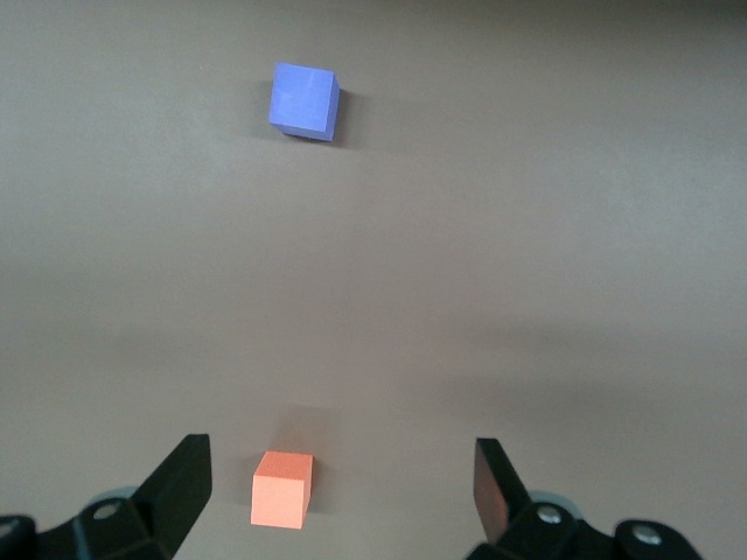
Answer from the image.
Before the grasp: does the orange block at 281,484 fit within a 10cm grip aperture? Yes
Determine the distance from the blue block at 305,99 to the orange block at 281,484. They're about 42.9cm apart.
